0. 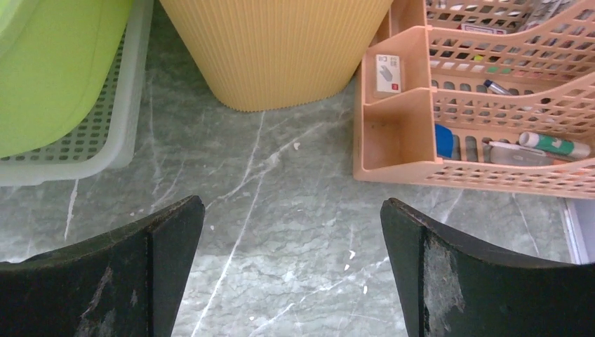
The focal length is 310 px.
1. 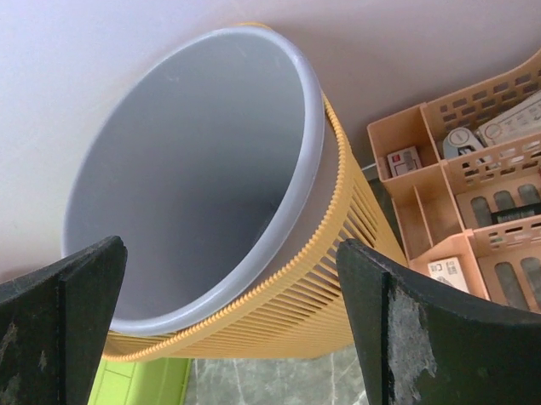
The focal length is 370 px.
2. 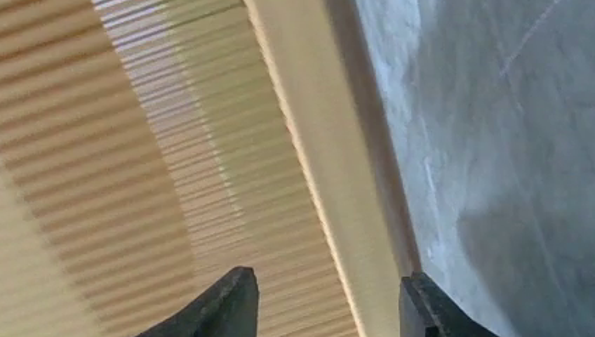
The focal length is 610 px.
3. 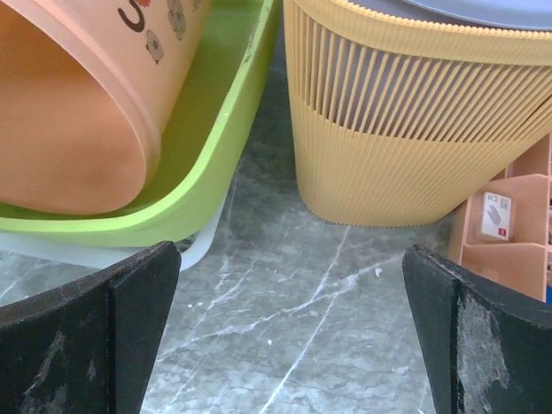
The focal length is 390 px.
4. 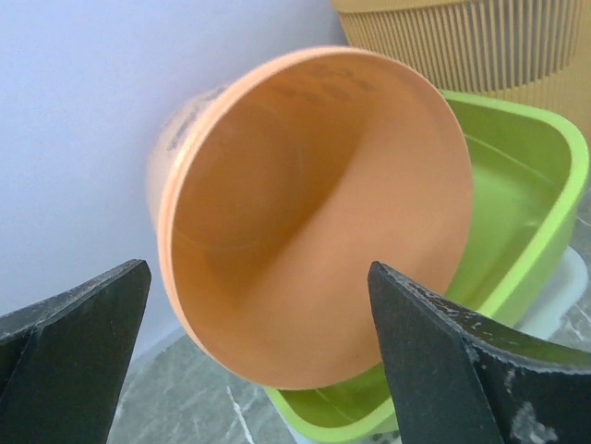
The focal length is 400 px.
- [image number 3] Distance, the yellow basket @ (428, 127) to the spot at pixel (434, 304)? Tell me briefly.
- Approximately 17.1 centimeters.
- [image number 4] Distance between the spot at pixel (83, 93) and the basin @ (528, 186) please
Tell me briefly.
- Straight line: 41.9 centimeters.
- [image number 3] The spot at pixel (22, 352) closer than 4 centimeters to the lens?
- No
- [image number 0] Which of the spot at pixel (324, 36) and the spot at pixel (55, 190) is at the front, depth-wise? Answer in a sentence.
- Pretty sure it's the spot at pixel (324, 36).
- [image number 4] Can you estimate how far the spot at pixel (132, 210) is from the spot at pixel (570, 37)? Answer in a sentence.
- My estimate is 46.1 centimeters.
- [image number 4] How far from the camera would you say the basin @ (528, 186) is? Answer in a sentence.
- The camera is 32.0 centimeters from the basin @ (528, 186).
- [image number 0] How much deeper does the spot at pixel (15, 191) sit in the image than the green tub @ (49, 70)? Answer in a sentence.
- Depth difference is 16.6 centimeters.
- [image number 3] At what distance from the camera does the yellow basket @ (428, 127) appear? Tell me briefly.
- 25.0 centimeters from the camera.
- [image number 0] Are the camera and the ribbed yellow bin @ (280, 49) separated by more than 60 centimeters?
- No
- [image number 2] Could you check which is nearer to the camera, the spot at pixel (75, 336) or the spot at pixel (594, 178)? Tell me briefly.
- The spot at pixel (594, 178), it seems.
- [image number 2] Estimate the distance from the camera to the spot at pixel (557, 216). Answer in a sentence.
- Its depth is about 8.8 centimeters.
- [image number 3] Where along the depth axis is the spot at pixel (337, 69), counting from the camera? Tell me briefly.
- Roughly 22.5 centimeters from the viewpoint.
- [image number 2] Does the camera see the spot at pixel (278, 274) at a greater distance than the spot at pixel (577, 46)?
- Yes
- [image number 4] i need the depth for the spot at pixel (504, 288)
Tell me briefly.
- 23.1 centimeters, roughly.
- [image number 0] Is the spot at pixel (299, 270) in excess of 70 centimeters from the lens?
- No
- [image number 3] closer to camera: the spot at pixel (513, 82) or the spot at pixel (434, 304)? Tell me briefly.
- the spot at pixel (434, 304)
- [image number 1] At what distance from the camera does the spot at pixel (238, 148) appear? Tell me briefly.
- Roughly 40.6 centimeters from the viewpoint.
